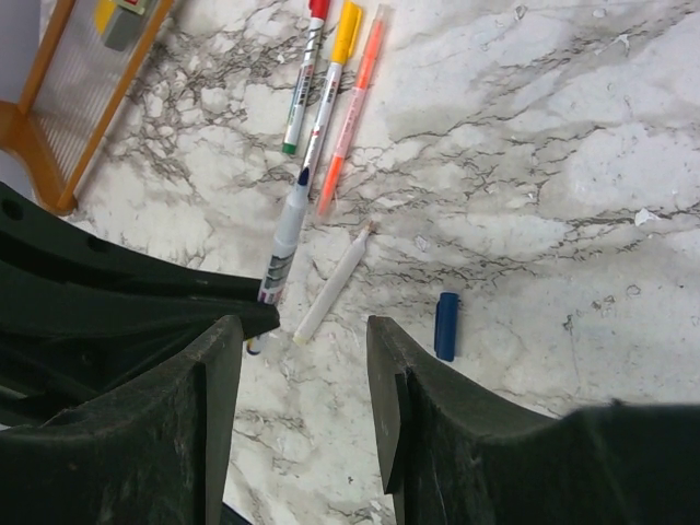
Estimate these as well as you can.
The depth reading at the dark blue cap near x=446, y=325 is 0.30m.
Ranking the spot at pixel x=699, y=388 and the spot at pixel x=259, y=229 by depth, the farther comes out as the spot at pixel x=259, y=229.
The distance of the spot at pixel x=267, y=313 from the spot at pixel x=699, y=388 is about 0.21m.
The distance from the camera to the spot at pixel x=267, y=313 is 0.21m.
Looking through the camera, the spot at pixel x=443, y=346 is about 0.30m away.
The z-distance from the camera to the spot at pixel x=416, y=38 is 0.31m.
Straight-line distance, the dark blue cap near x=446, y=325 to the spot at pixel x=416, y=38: 0.19m.
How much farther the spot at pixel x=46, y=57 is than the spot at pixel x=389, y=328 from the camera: 0.44m.
